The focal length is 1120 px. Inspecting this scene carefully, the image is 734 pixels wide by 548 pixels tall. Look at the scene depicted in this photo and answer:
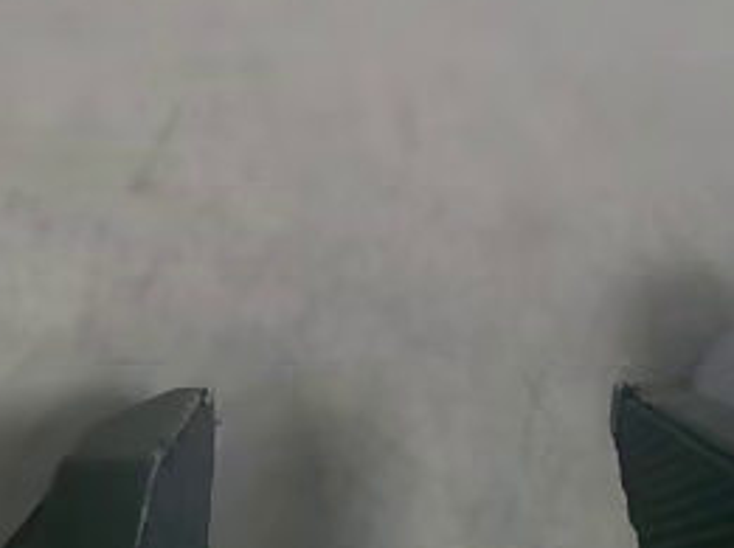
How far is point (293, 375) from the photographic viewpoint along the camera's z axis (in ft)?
0.429

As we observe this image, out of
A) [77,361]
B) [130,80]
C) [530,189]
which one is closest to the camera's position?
[77,361]

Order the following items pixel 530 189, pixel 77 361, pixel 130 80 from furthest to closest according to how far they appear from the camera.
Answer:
pixel 530 189 → pixel 130 80 → pixel 77 361

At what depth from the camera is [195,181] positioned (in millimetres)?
138

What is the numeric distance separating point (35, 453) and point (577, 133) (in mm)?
135

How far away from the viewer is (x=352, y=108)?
0.168 metres

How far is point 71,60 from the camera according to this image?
13.5 centimetres

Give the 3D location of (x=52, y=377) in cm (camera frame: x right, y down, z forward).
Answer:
(-3.2, 1.0, 10.9)

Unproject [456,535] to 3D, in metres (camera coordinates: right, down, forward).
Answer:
(0.011, 0.031, 0.133)

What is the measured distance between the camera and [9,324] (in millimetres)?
110

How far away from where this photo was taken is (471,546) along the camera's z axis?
0.436 ft

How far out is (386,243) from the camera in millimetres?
156

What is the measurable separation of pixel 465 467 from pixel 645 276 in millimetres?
72

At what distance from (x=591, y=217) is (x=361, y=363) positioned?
7.3 centimetres

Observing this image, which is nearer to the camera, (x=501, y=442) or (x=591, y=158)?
(x=501, y=442)

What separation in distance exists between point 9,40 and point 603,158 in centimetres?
11.9

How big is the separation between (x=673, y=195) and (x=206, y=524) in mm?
142

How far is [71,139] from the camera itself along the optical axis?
128 millimetres

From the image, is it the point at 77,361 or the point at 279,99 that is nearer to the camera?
the point at 77,361

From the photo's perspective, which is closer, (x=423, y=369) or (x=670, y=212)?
(x=423, y=369)

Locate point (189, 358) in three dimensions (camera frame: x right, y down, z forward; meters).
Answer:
(-0.020, 0.009, 0.122)

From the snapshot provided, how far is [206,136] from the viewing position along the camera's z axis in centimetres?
14.3

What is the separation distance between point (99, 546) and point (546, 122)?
0.473 feet
